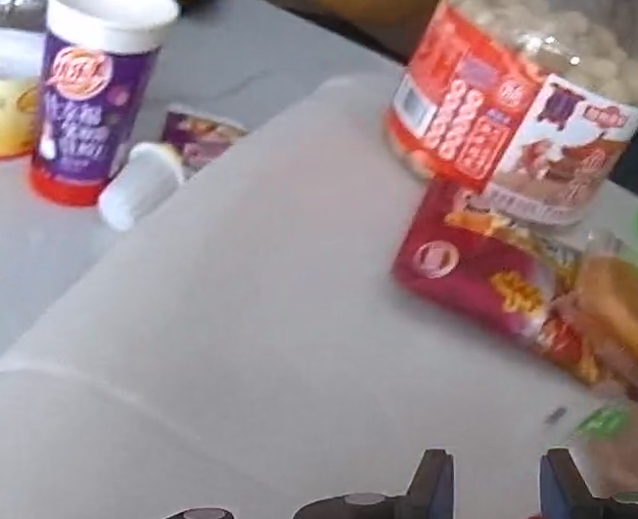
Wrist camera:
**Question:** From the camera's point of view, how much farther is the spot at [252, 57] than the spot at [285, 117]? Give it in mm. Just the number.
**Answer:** 366

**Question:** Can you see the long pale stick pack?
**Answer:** no

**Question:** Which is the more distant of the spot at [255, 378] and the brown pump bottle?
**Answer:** no brown pump bottle in view

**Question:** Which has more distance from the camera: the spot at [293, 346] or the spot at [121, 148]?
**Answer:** spot at [121, 148]

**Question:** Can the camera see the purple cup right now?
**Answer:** yes

